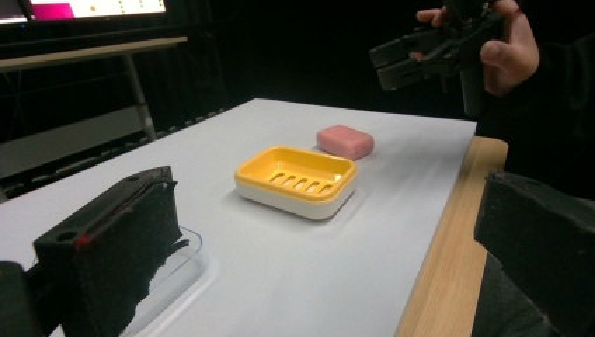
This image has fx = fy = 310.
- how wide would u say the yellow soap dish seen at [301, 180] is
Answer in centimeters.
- 13.7 cm
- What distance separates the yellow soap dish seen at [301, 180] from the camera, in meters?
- 0.387 m
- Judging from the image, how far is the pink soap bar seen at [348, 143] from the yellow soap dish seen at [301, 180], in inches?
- 3.7 in
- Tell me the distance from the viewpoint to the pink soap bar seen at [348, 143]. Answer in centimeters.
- 42.8 cm
